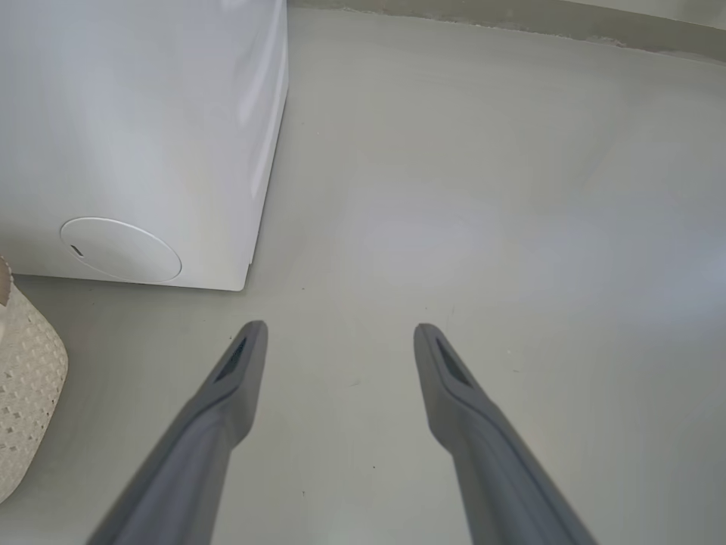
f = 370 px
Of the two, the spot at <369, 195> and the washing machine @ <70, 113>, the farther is the spot at <369, 195>.
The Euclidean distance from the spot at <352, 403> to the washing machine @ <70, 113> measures 0.316 m.
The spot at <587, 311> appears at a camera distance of 0.445 m.
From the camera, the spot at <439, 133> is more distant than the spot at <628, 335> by 0.163 m.
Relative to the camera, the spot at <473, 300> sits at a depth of 0.436 m.
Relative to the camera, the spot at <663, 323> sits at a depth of 0.448 m.
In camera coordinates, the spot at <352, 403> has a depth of 0.356 m.
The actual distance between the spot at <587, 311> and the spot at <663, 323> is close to 0.089 m.
